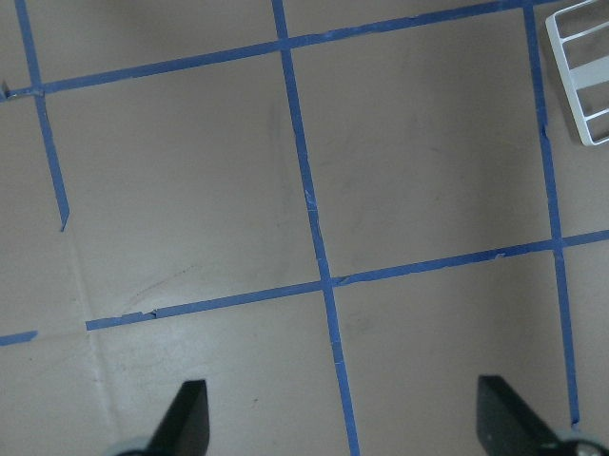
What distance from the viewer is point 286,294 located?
0.452 metres

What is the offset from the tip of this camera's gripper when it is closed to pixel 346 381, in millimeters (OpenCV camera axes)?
(28, 105, 303)

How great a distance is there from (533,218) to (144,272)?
39.9 cm

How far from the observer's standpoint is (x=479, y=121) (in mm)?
435

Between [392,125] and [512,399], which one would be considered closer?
[512,399]

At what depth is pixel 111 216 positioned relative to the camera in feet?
1.446

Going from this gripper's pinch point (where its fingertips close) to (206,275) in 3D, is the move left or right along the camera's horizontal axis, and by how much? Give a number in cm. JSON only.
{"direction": "left", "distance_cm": 11.6}

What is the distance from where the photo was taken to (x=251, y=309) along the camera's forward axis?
17.83 inches

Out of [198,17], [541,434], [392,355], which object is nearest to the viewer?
[541,434]

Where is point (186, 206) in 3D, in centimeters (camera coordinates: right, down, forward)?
(-12.3, -1.9, 44.1)

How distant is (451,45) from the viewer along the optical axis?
426 millimetres

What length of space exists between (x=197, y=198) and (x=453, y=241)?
26.2cm

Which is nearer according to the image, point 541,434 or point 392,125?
point 541,434

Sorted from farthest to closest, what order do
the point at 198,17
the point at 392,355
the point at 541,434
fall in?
the point at 392,355 > the point at 198,17 > the point at 541,434

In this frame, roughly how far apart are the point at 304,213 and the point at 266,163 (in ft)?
0.204

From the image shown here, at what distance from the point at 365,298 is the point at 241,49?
0.908 ft

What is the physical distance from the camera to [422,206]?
443 mm

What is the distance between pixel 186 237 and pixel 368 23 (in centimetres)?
27.6

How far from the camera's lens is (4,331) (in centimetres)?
45.2

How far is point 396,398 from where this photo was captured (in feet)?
1.525

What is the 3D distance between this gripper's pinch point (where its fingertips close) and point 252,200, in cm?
30.2

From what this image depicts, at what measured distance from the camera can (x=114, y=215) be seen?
1.446 feet

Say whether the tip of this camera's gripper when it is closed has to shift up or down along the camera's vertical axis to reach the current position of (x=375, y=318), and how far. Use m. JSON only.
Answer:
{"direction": "down", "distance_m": 0.037}

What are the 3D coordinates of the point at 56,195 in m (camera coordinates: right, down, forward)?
(-0.253, -0.030, 0.438)

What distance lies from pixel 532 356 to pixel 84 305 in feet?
1.538

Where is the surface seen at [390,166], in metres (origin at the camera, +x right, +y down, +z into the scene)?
(0.080, -0.058, 0.439)
